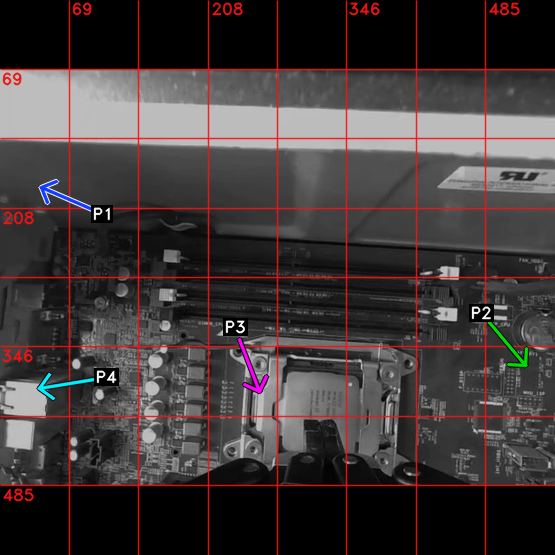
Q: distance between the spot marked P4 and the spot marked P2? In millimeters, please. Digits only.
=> 253
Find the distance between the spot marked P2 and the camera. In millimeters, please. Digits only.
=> 184
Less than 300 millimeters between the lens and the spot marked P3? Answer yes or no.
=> Yes.
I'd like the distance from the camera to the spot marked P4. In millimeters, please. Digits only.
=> 168
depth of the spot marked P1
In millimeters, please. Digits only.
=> 125
